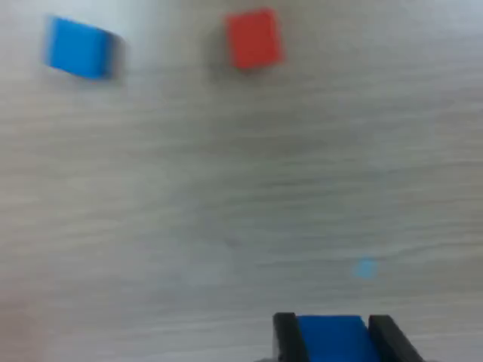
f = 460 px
What's the actual width across the blue cube at <81, 48>? Use a full sentence.
The breadth of the blue cube at <81, 48> is about 32 millimeters.
